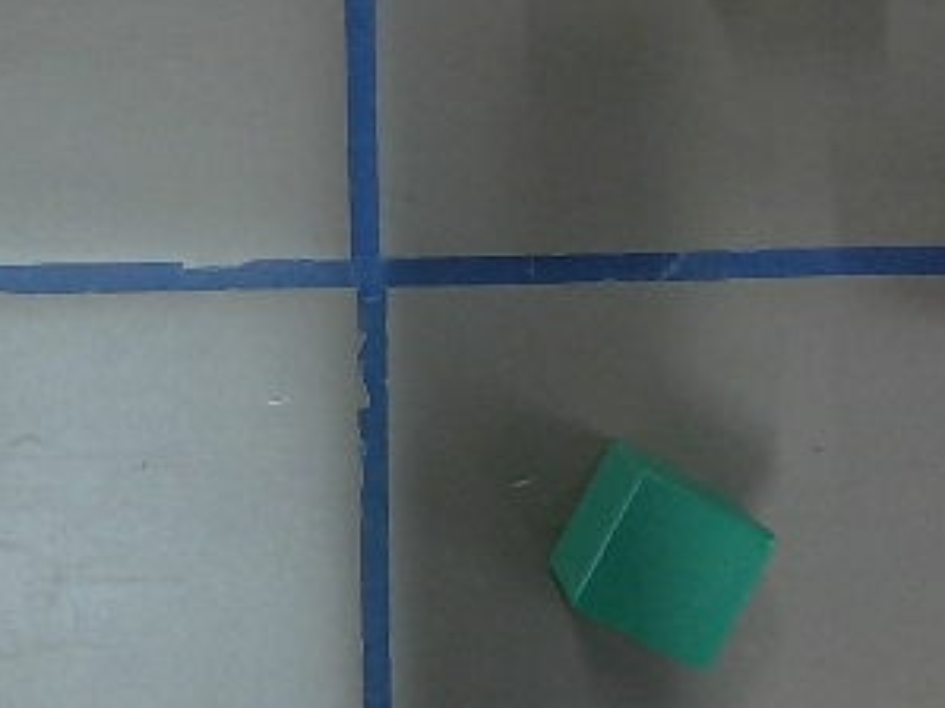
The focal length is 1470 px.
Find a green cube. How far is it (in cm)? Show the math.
Location: (655, 561)
Opposite edges: (576, 514), (743, 603)
Apparent size = sqrt((743 - 576)**2 + (603 - 514)**2) = 189 px
Physical size ~ 5.9 cm
Depth = focal length * physical size / apparent size = 1470 * 5.9 / 189 = 45.9 cm
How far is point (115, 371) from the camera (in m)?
0.497
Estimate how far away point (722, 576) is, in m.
0.459
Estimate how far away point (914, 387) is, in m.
0.505
